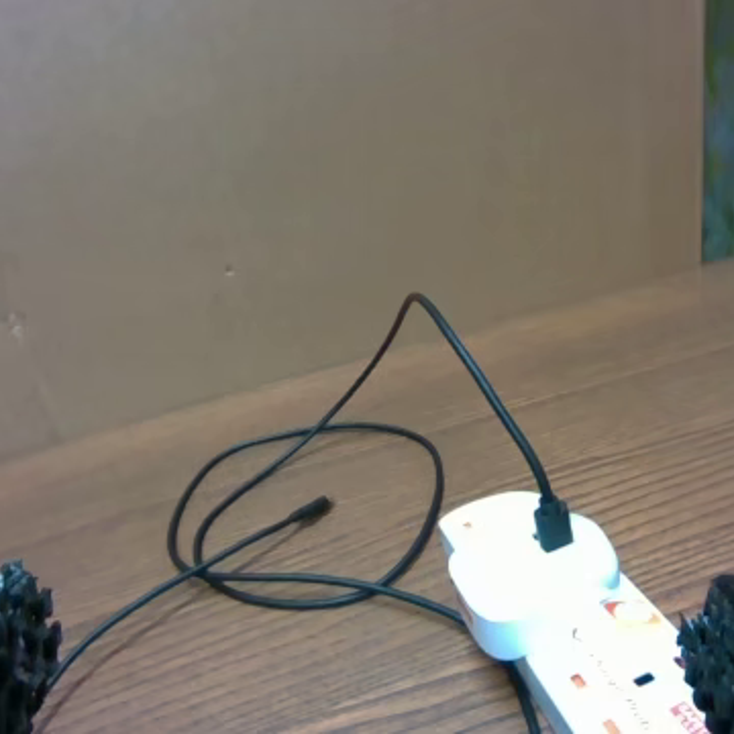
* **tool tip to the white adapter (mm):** 201
